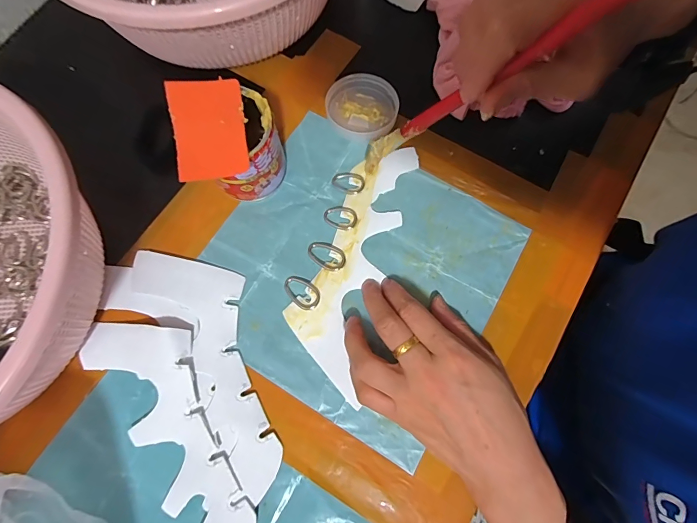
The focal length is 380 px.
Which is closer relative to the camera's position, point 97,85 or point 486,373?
point 486,373

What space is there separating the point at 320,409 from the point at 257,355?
0.065m

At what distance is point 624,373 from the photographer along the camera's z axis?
257 mm

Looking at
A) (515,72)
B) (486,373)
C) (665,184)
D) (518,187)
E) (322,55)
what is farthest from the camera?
(665,184)

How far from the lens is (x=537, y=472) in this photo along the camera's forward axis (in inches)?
9.44

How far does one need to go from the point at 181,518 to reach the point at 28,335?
0.542 feet

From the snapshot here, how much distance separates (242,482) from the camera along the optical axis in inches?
10.67

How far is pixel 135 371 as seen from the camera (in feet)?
0.965

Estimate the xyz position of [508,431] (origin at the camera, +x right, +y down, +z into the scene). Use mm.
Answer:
(103, 110, 243)

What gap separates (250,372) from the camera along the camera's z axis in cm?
29.7

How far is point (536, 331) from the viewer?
0.301 meters

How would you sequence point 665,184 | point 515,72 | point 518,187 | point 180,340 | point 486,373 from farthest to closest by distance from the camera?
point 665,184, point 518,187, point 180,340, point 486,373, point 515,72

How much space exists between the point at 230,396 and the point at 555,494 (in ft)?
0.756

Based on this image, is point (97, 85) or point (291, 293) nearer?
point (291, 293)

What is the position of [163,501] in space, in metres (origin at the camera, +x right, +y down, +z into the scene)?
(-0.133, 0.173, 0.270)

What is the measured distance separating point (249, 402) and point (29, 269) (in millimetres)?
217

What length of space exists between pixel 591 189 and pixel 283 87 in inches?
11.91

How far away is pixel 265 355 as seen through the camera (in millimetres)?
301

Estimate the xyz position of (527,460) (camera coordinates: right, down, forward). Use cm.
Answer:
(11.5, 12.8, 24.1)

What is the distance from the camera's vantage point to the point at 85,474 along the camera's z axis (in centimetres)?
27.6

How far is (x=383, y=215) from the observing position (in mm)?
327

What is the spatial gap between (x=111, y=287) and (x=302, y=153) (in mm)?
200
